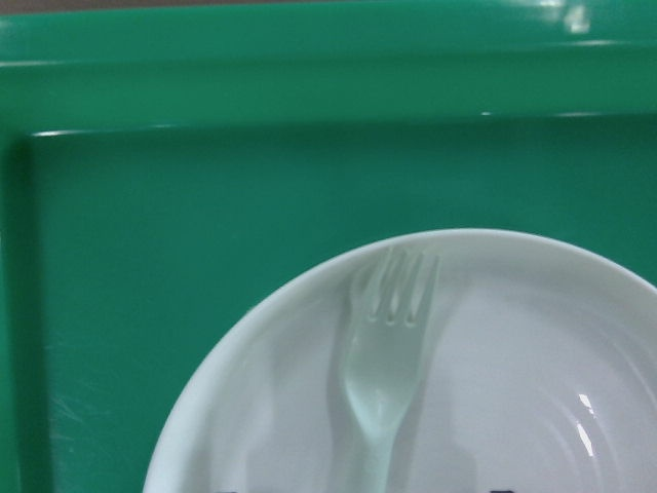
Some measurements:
Can you tell if the spot at [496, 197] is more than 6cm away from the camera? True or false?
Answer: true
the spot at [589, 48] or the spot at [340, 374] nearer to camera
Answer: the spot at [589, 48]
Which one is more in the foreground, the spot at [562, 199] or the spot at [202, 46]?
Answer: the spot at [202, 46]
Could you check if the spot at [235, 307] is closer to the camera than 30cm? True or false?
Answer: true
Distance of the spot at [626, 202] from the lens? Report lengths in cm.
Answer: 15.5cm
